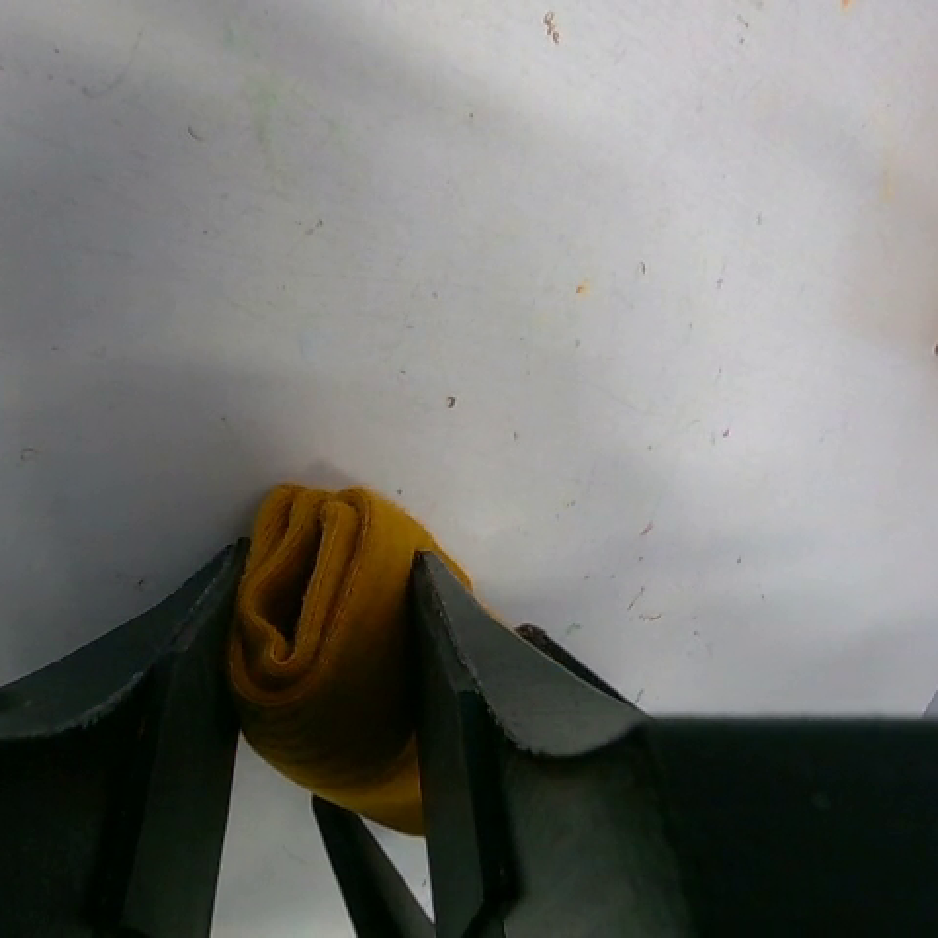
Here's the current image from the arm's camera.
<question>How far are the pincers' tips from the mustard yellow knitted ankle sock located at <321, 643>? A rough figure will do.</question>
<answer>1 inch.</answer>
